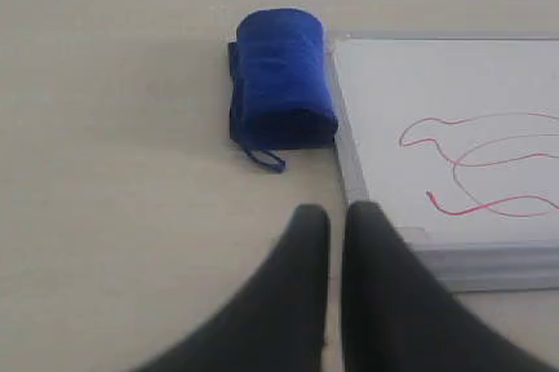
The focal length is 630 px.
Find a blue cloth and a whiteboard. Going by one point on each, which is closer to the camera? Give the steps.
Blue cloth: pixel (280, 78), depth ~ 44.8 cm
Whiteboard: pixel (549, 87), depth ~ 53.9 cm
Depths: 44.8 < 53.9
Closer: blue cloth
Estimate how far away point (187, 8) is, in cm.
62.5
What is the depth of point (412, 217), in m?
0.394
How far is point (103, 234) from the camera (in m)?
0.368
